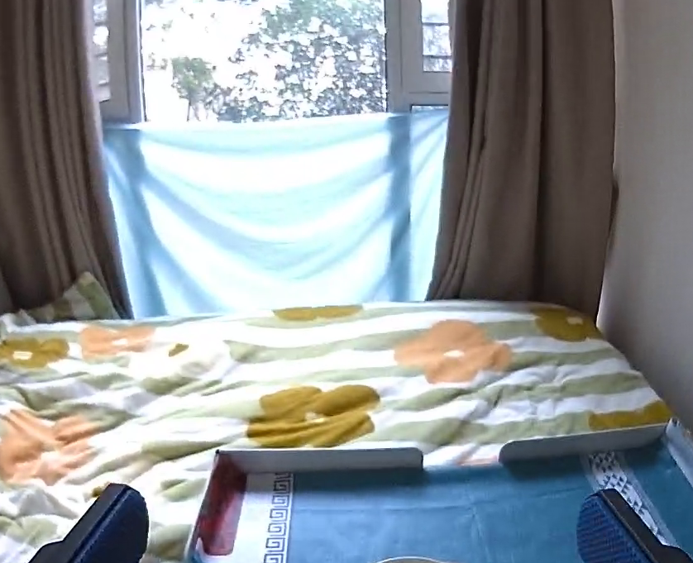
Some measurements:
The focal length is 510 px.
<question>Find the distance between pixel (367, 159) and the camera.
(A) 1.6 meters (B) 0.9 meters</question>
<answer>A</answer>
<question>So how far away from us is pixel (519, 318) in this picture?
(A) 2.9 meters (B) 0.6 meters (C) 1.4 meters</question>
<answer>C</answer>
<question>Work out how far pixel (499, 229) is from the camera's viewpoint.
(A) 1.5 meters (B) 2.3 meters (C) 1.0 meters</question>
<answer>A</answer>
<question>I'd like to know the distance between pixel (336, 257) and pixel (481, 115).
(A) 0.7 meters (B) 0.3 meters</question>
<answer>A</answer>
